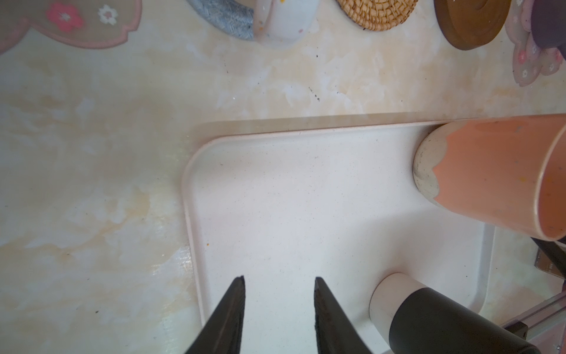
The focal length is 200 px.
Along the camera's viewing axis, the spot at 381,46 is 18.7 centimetres out.
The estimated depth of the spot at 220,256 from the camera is 16.2 centimetres.
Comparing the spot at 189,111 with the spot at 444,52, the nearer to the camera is the spot at 189,111.
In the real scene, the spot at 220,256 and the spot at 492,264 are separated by 41.4 centimetres, point to point.
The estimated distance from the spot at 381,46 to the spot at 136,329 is 30.6 centimetres.
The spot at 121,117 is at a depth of 13.0 centimetres.
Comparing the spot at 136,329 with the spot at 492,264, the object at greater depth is the spot at 492,264.
